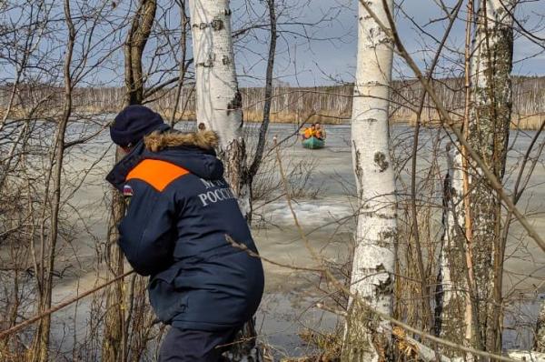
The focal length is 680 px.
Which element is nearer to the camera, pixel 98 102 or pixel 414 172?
pixel 414 172

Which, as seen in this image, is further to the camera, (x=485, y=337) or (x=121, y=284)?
(x=121, y=284)

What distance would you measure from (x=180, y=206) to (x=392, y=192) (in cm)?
159

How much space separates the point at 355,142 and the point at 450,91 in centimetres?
62

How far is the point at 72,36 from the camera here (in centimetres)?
408

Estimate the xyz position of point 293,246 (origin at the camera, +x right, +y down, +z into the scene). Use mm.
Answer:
(278, 846, 8875)

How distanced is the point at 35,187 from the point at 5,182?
23cm

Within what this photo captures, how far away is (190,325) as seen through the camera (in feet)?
9.32

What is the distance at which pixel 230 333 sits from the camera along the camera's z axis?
117 inches

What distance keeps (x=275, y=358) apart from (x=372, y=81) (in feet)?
7.86

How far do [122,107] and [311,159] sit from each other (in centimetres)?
1429

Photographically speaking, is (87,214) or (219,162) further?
(87,214)

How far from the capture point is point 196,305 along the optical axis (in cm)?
281

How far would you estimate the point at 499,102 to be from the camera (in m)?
4.25

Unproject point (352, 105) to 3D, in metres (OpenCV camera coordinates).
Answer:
(0.47, -0.45, 4.00)

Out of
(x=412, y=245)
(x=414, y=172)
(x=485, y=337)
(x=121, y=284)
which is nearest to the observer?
(x=414, y=172)

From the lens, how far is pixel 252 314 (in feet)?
9.93

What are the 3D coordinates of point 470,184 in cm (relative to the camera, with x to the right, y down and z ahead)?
(110, 2, 378)

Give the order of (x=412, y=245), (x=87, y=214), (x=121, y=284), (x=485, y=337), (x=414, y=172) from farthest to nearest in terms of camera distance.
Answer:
(x=87, y=214) → (x=412, y=245) → (x=121, y=284) → (x=485, y=337) → (x=414, y=172)

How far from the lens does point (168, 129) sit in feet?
9.80

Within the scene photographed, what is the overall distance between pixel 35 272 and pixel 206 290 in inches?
75.8

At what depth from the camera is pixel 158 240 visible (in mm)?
2748

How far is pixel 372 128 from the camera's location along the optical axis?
3.91 metres
